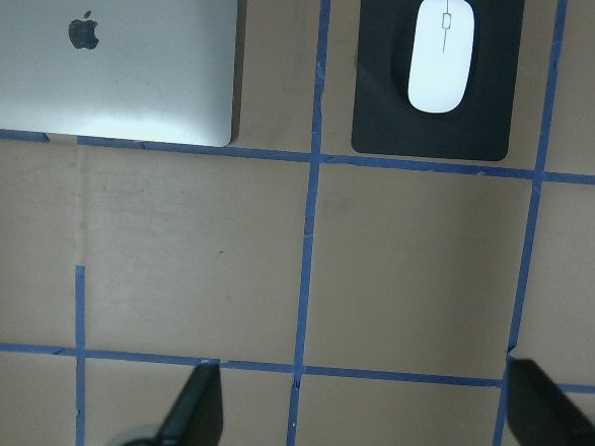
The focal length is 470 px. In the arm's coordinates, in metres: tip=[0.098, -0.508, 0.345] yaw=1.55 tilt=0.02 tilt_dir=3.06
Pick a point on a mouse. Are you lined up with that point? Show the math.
Mouse: pixel (444, 29)
Where the gripper would land: (338, 228)
Error right in the image ≈ 0.107 m
Error up in the image ≈ 0.197 m
Image right, in the arm's axes = (cos(yaw), sin(yaw)) = (cos(1.55), sin(1.55)) = (0.021, 1.000)
Image up, in the arm's axes = (-sin(yaw), cos(yaw)) = (-1.000, 0.021)
Move = error right × image right + error up × image up = 0.107 × (0.021, 1.000) + 0.197 × (-1.000, 0.021) = (-0.195, 0.111) m
New position = tip + move = (0.098, -0.508) + (-0.195, 0.111) = (-0.097, -0.397) m
Distance to move = √((-0.195)² + 0.111²) = 0.224 m
Lined up (within 0.02 m)? 0.224 ≥ 0.02, so no
